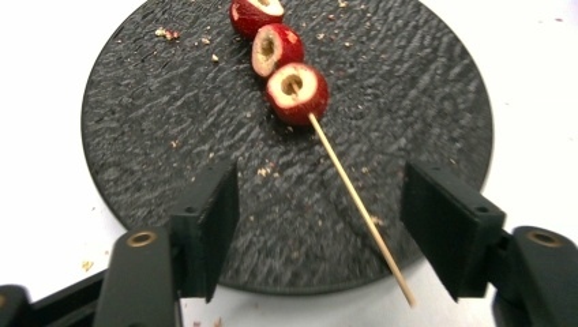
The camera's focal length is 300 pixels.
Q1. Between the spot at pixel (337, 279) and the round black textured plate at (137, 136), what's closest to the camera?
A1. the spot at pixel (337, 279)

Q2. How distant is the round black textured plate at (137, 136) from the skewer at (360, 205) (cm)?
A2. approximately 10.9 centimetres

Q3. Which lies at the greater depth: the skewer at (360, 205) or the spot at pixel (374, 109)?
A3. the spot at pixel (374, 109)

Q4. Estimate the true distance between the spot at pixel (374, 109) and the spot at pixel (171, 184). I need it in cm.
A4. approximately 11.3 centimetres

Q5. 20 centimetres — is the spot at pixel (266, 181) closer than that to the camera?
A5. yes

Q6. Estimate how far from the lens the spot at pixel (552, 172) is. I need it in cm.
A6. approximately 16.5 centimetres

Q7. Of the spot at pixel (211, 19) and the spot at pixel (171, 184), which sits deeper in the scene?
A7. the spot at pixel (211, 19)

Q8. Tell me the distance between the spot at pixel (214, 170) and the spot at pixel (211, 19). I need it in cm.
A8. approximately 13.4 centimetres

